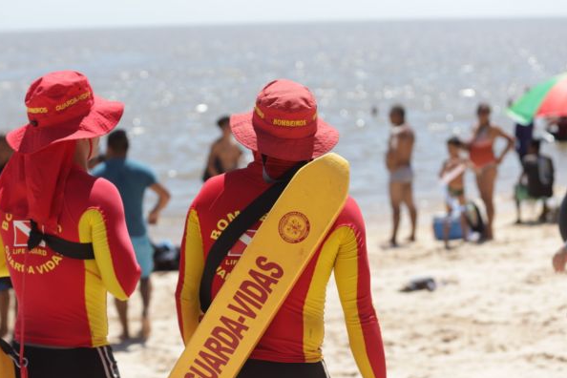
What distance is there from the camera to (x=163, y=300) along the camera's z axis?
8568 mm

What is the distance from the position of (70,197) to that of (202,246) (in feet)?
1.42

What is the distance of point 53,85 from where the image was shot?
2693 millimetres

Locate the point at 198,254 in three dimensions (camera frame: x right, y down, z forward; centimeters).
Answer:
(-26, 20, 261)

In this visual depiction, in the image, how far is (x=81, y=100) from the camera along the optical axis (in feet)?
9.00

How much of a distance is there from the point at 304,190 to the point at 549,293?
5.56 metres

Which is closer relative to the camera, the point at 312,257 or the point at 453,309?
the point at 312,257

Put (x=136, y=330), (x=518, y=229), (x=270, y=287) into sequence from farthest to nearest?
(x=518, y=229) > (x=136, y=330) > (x=270, y=287)

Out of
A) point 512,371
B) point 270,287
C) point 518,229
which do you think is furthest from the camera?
point 518,229

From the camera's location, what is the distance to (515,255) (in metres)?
9.53

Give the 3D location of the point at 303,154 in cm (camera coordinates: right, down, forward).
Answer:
(6, -10, 257)

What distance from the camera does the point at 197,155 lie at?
938 inches

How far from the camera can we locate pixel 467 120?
106ft

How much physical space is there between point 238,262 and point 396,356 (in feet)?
12.9

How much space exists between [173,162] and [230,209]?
67.5 feet

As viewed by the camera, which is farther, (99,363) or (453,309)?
(453,309)

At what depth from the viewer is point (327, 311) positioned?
7.58 meters

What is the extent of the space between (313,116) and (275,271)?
0.48 meters

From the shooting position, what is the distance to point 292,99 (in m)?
2.56

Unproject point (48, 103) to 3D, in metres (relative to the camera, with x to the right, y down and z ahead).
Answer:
(-0.73, -0.27, 2.68)

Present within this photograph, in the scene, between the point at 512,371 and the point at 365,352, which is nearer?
the point at 365,352

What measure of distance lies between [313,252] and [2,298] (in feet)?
16.3

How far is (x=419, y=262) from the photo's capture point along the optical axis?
10.1m
